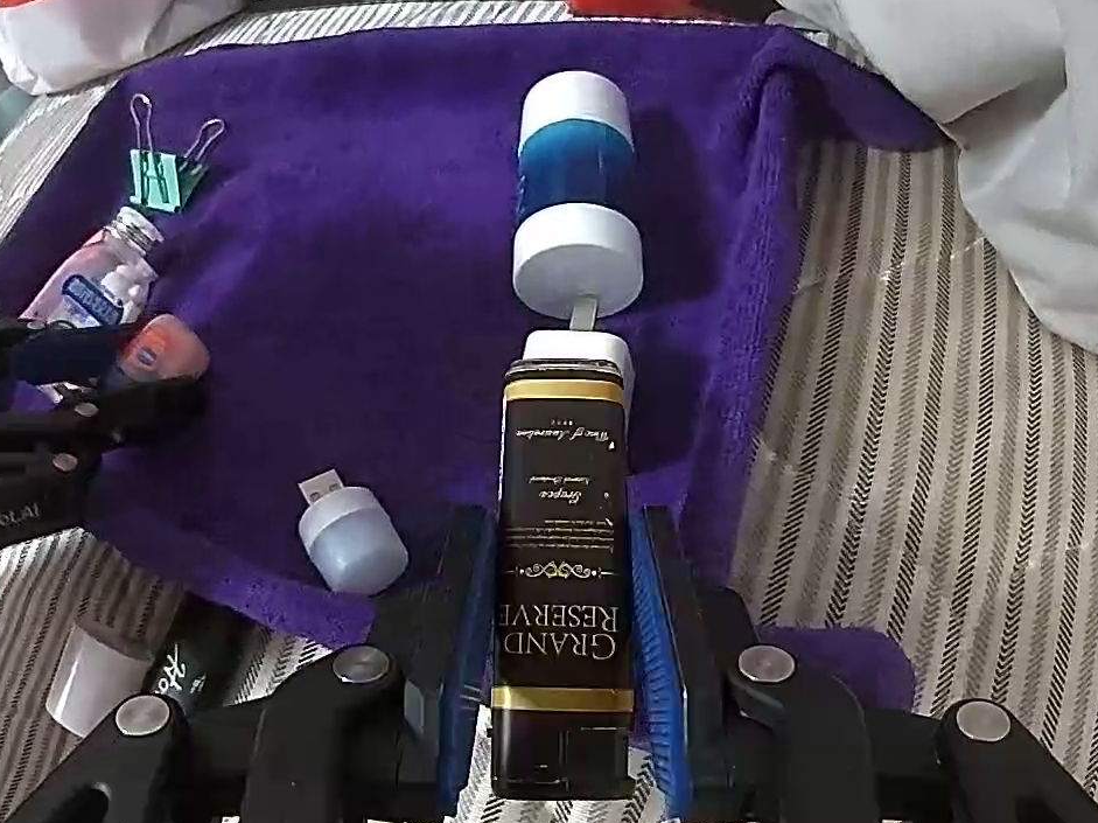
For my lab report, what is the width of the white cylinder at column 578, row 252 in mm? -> Roughly 34 millimeters.
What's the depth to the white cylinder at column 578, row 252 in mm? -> About 184 millimeters.
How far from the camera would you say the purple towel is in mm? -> That's 245 millimeters.
